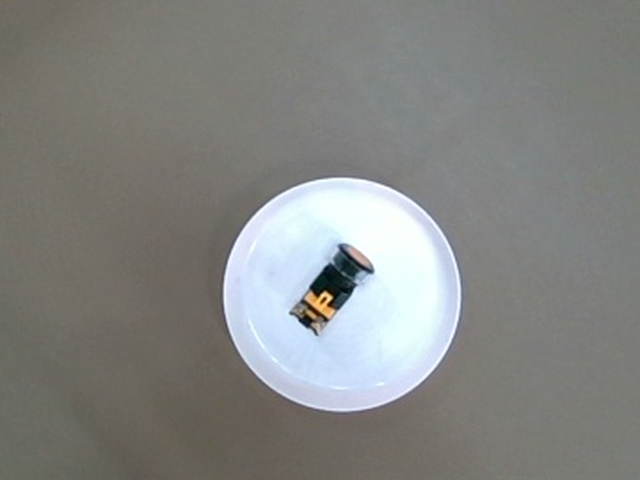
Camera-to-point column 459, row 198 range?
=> 0.553 meters
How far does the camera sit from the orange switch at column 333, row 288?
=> 0.530 meters
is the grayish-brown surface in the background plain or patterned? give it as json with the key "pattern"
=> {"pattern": "plain"}
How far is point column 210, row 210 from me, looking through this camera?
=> 0.565 meters
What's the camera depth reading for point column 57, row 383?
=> 0.582 meters
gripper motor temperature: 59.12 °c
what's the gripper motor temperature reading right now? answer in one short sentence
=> the gripper motor temperature is 59.12 °c.
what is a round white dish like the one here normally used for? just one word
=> holding
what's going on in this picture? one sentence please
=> a small black and orange push-button style part is lying on a round white plate or dish on a plain grayish-brown surface.
